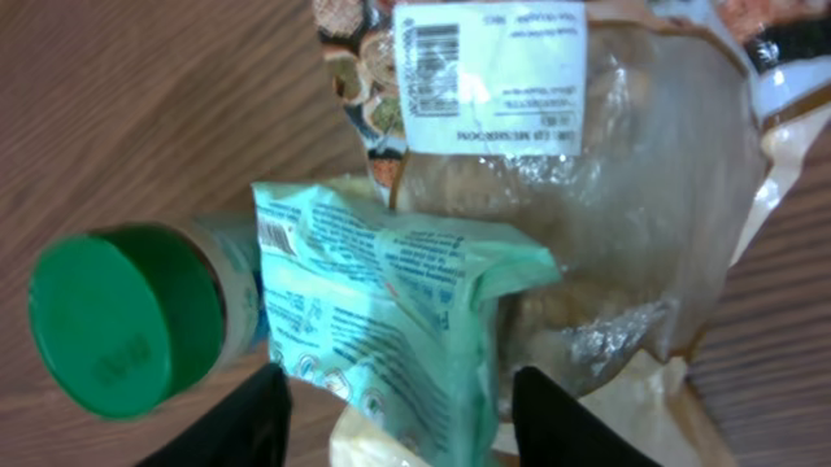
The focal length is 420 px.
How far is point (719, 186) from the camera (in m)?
0.113
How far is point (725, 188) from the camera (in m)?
0.114
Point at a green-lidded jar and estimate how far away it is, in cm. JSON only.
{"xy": [146, 310], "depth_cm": 13.1}
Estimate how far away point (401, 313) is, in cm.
11.8
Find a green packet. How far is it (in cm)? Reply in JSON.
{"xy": [384, 280], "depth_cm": 11.7}
